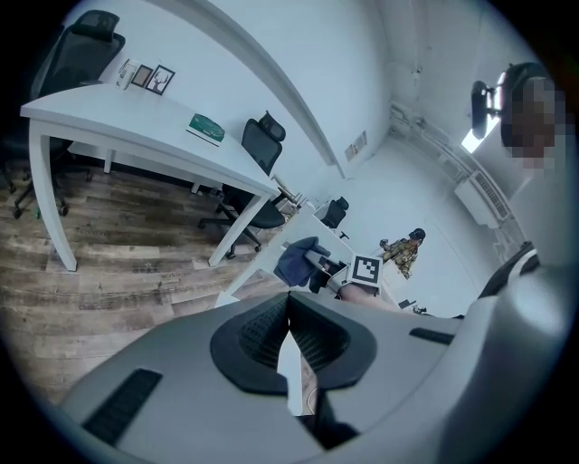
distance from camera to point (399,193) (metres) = 2.22
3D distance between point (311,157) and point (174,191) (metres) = 1.90
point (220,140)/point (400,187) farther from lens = point (400,187)
